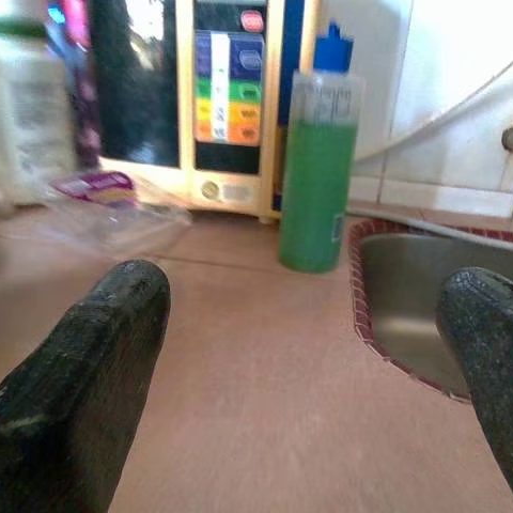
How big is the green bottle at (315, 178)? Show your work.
Real size ≈ 19.8 cm
Edges: (302, 270), (337, 26)
Size in pixels = √((337 - 302)² + (270 - 26)²) = 246 px
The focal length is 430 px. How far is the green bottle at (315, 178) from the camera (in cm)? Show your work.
Depth = focal length × real size / size in pixels = 430 × 19.8 / 246 = 34.6 cm
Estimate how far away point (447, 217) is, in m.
0.573
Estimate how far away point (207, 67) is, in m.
0.400
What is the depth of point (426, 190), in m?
0.593
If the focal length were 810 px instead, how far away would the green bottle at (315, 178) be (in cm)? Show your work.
Depth = focal length × real size / size in pixels = 810 × 19.8 / 246 = 65.2 cm
